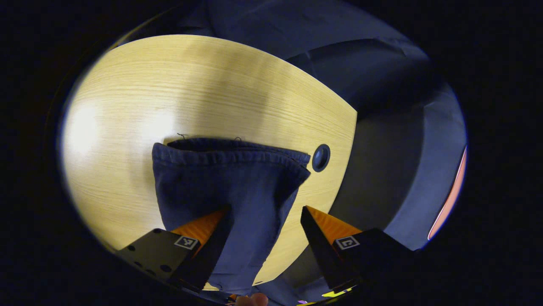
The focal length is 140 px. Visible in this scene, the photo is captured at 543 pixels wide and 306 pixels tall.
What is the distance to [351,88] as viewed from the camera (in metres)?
0.34

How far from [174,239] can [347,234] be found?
5.13 inches

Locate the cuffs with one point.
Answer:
(231,155)

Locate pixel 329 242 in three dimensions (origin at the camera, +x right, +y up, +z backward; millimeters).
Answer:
(42, -70, -72)

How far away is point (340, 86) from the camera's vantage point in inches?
14.47

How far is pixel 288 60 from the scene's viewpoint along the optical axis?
391mm

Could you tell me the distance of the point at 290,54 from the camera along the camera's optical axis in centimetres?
35.4

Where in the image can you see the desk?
[170,93]

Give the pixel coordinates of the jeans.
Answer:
[228, 191]

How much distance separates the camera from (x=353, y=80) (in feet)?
1.03

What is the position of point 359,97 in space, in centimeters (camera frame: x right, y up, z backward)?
(28.6, 21.3, -33.3)

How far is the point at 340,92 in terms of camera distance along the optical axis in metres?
0.38

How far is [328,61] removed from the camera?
318 mm

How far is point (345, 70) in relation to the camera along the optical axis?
0.30 meters
